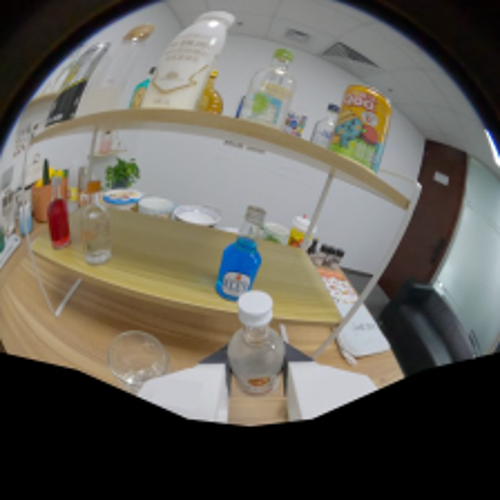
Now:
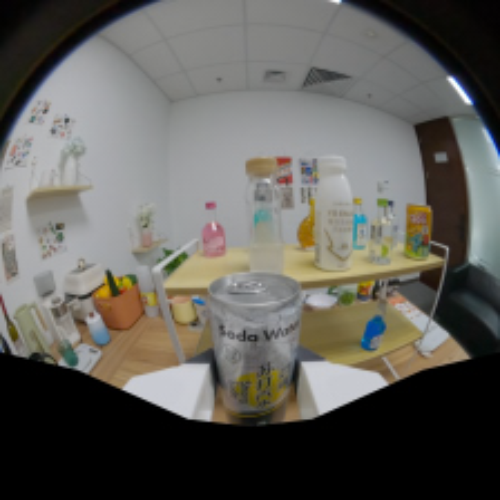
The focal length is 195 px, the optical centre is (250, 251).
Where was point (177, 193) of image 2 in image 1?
hidden
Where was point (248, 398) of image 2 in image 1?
moved
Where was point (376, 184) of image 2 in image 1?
hidden
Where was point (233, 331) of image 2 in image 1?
moved
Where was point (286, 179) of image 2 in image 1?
hidden
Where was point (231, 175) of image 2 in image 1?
hidden
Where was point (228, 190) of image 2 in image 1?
hidden
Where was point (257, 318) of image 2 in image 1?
moved
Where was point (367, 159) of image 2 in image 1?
hidden
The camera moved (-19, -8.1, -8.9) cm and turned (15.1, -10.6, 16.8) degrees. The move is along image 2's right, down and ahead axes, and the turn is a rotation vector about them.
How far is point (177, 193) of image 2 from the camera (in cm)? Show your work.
In image 1: hidden, so can't triangulate
Estimated depth ≈ 197.3 cm
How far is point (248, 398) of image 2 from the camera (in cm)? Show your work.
In image 1: it moved, so can't triangulate
Estimated depth ≈ 8.7 cm
